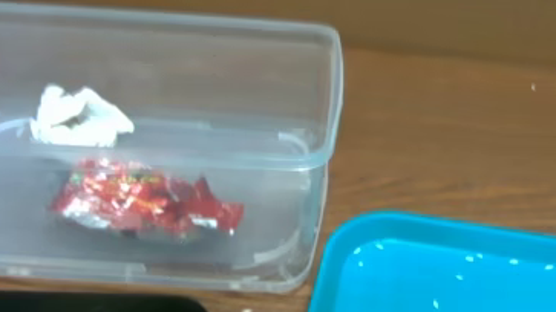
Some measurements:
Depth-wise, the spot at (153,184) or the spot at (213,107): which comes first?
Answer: spot at (153,184)
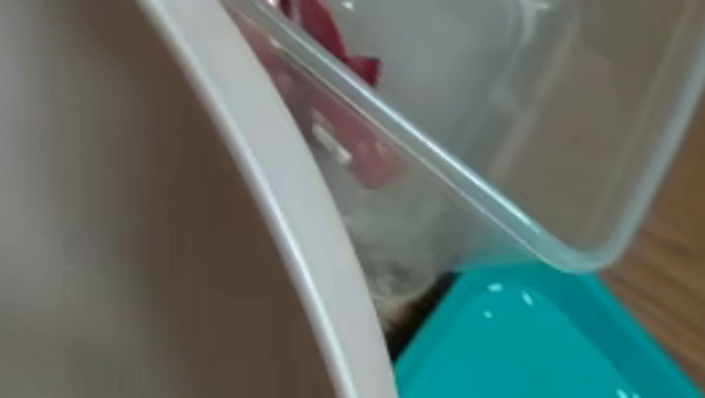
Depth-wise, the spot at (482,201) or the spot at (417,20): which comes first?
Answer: spot at (482,201)
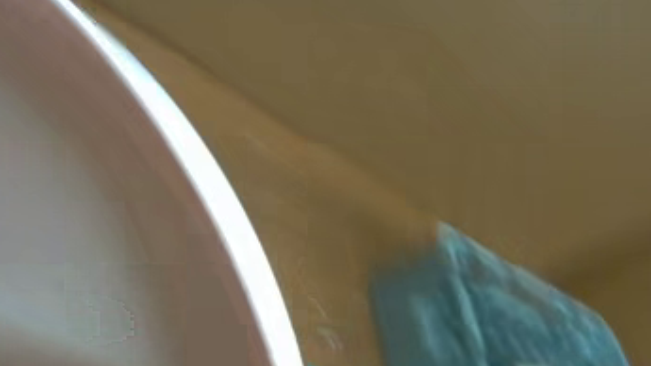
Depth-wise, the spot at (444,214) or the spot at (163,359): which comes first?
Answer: spot at (163,359)
